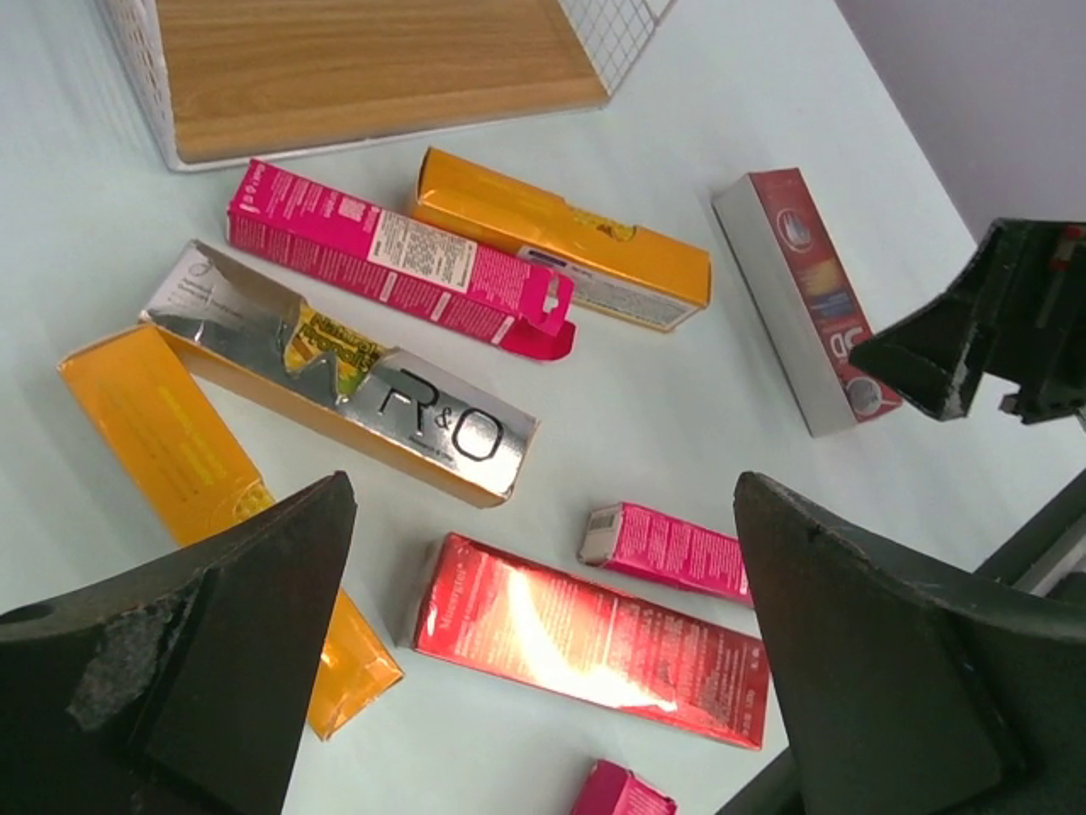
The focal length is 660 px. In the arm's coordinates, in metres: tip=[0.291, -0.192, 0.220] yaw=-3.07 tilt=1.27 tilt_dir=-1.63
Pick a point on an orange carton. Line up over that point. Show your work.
Orange carton: pixel (148, 408)
Spot straight below the gripper: (382, 587)
Error right in the picture ≈ -0.108 m
Error up in the picture ≈ 0.063 m
Picture right, in the arm's axes = (cos(yaw), sin(yaw)) = (cos(-3.07), sin(-3.07)) = (-0.997, -0.072)
Picture up, in the arm's axes = (-sin(yaw), cos(yaw)) = (0.072, -0.997)
Move = error right × picture right + error up × picture up = -0.108 × (-0.997, -0.072) + 0.063 × (0.072, -0.997) = (0.112, -0.055) m
Goal = tip + move = (0.291, -0.192) + (0.112, -0.055) = (0.403, -0.247) m
Distance to move = √(0.112² + (-0.055)²) = 0.125 m
Lined up before moving (within 0.02 m)? 0.125 ≥ 0.02, so no
